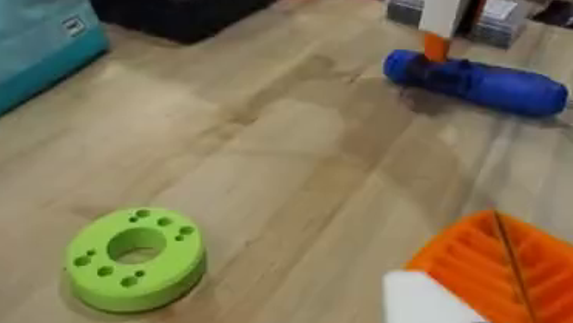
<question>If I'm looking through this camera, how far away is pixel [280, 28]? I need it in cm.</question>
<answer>79.6</answer>
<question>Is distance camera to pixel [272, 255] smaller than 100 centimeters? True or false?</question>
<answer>True.</answer>
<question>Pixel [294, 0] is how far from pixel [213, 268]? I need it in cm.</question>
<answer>59.2</answer>
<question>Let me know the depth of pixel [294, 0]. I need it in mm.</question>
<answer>898</answer>
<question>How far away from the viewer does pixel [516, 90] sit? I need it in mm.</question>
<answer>584</answer>
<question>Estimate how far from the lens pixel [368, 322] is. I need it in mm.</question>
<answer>362</answer>
